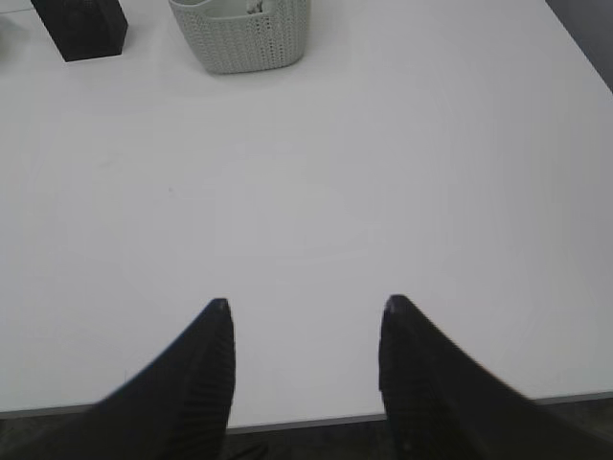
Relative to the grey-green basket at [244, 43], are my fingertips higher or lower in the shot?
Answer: lower
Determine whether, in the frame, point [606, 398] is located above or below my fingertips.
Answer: below
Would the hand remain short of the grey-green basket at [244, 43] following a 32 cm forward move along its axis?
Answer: yes
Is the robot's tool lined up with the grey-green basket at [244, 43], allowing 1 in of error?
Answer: no
